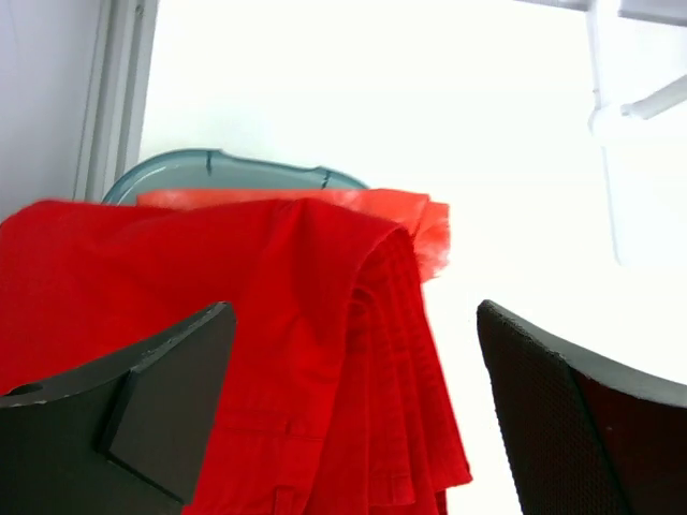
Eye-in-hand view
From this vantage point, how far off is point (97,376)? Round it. Around 8 cm
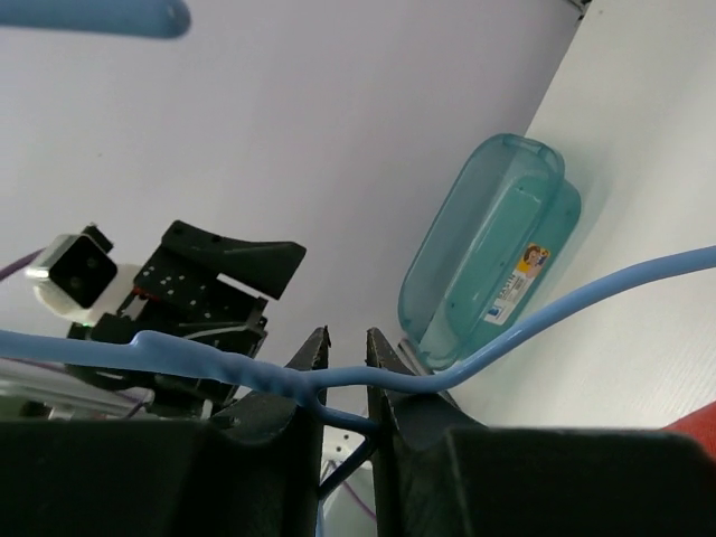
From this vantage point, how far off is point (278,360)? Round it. Around 89 cm
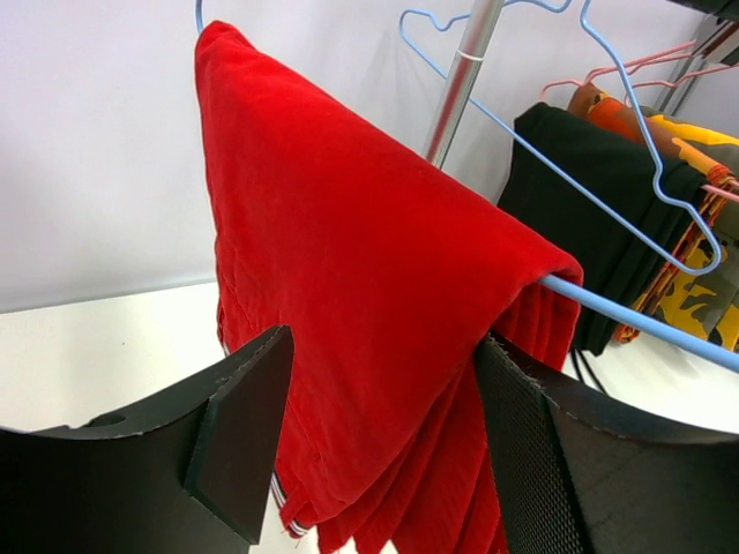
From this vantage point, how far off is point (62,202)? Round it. Around 51 cm
